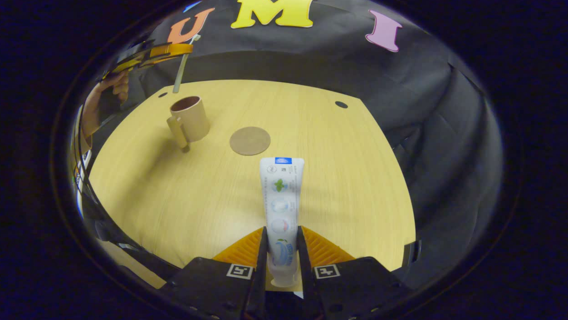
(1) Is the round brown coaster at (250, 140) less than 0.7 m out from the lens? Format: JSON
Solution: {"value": true}
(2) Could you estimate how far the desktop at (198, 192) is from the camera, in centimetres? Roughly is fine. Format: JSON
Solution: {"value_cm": 23}
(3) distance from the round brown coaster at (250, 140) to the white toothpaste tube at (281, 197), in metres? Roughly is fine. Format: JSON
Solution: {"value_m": 0.23}
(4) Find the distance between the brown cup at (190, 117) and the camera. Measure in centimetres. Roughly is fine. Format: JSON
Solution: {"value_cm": 25}
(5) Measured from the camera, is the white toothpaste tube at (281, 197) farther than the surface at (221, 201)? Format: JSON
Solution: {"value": false}
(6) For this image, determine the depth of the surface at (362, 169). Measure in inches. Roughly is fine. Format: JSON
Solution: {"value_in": 12}
